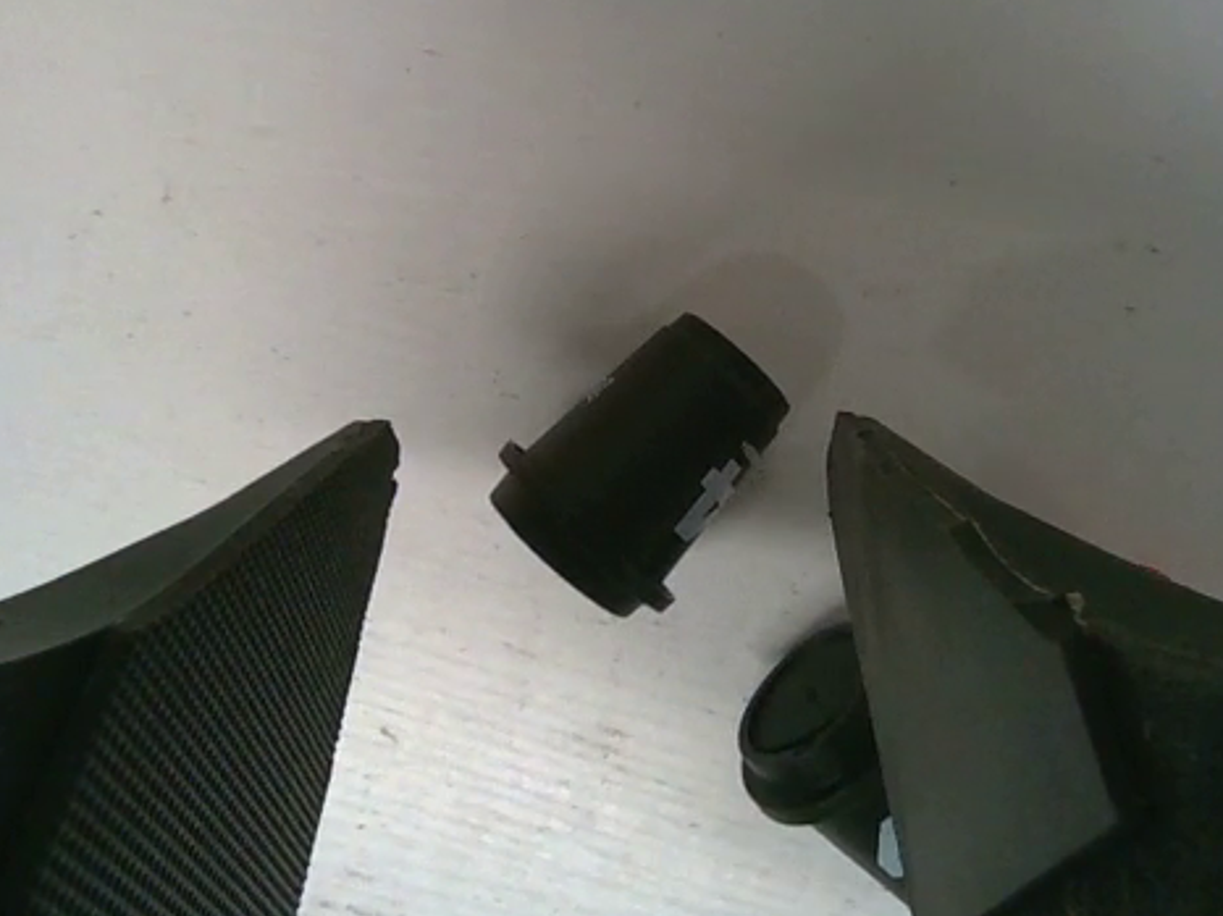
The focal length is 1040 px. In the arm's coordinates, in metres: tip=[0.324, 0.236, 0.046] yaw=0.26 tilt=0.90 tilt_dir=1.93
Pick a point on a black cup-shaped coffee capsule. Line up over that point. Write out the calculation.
Black cup-shaped coffee capsule: pixel (631, 476)
Spot straight below the gripper: (579, 446)
Gap right in the image ≈ 0.008 m
Gap up in the image ≈ -0.004 m
Image right, in the arm's axes = (cos(yaw), sin(yaw)) = (cos(0.26), sin(0.26)) = (0.966, 0.257)
Image up, in the arm's axes = (-sin(yaw), cos(yaw)) = (-0.257, 0.966)
Move = gap right × image right + gap up × image up = 0.008 × (0.966, 0.257) + (-0.004) × (-0.257, 0.966) = (0.009, -0.002) m
Goal = tip + move = (0.324, 0.236) + (0.009, -0.002) = (0.333, 0.234) m
Distance to move = √(0.009² + (-0.002)²) = 0.009 m
Lined up before the move (within 0.02 m)? 0.009 < 0.02, so yes
